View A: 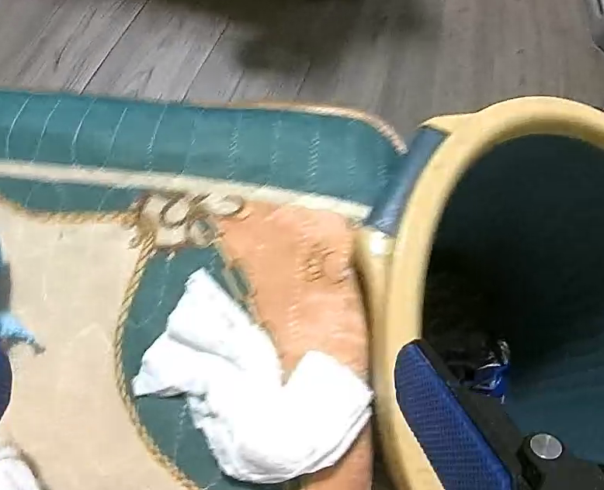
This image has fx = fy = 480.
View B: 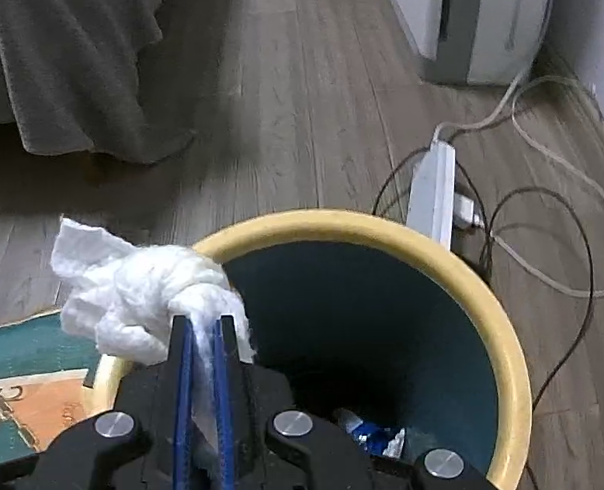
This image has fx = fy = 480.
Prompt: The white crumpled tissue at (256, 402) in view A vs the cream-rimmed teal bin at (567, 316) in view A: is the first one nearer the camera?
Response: Yes.

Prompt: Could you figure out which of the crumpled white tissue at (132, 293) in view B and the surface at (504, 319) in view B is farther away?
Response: The surface at (504, 319) in view B.

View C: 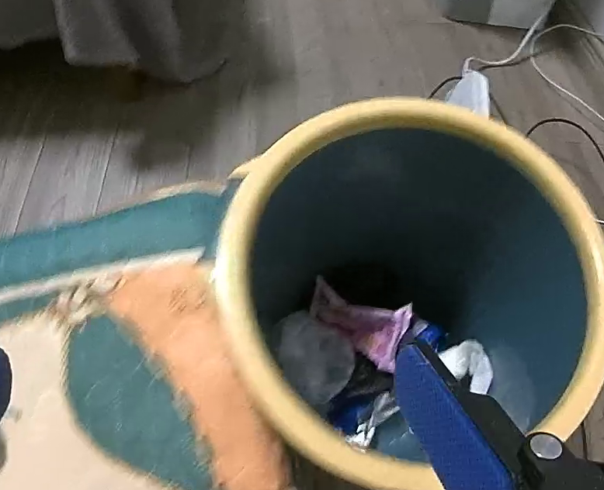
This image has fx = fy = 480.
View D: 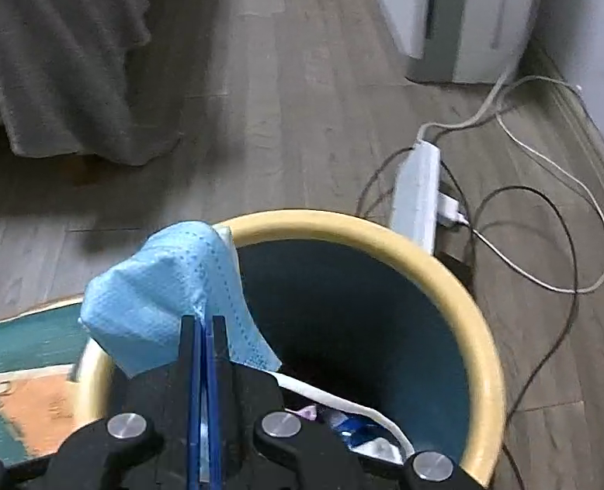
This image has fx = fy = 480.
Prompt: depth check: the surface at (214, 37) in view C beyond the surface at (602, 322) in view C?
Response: Yes.

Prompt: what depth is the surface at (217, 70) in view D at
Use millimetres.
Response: 890 mm.

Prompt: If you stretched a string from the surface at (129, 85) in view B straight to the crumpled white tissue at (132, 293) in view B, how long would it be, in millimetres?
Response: 610 mm.

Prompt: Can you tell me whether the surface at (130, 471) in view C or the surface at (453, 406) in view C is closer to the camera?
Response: The surface at (453, 406) in view C.

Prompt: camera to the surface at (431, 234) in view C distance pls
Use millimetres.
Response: 425 mm.

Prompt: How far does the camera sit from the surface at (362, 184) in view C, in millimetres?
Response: 376 mm.

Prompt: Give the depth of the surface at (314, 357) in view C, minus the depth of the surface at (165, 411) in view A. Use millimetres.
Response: 230 mm.

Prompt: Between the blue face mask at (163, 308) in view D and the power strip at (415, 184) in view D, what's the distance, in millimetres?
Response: 552 mm.

